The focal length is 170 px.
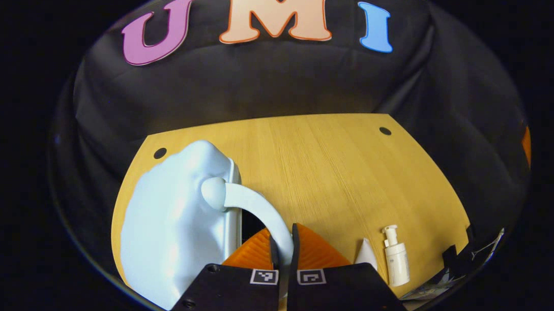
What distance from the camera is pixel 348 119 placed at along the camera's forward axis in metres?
0.604

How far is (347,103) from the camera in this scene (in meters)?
0.626

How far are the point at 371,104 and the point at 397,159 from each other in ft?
1.147

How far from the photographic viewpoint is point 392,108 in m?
0.623

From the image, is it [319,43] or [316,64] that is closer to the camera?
[319,43]

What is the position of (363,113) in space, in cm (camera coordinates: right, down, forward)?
(39.8, -22.7, 65.3)

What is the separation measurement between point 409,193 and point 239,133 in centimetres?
57.6

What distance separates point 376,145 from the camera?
0.483 metres

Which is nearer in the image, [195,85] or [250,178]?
[250,178]

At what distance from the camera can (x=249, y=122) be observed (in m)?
0.593

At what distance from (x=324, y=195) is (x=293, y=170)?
111 mm

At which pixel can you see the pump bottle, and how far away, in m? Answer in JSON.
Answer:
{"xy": [396, 257], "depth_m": 0.189}

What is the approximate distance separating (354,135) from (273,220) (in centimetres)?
50.4

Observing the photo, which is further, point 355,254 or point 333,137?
point 333,137

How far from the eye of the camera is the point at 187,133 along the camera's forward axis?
554 millimetres

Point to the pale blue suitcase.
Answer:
(177,226)

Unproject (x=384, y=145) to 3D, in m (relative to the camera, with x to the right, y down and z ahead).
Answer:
(0.377, -0.042, 0.481)

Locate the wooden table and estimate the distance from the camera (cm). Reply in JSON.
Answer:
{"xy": [329, 176], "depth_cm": 39.7}

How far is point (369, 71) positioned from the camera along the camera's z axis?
0.497 m

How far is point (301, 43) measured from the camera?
40.4 cm
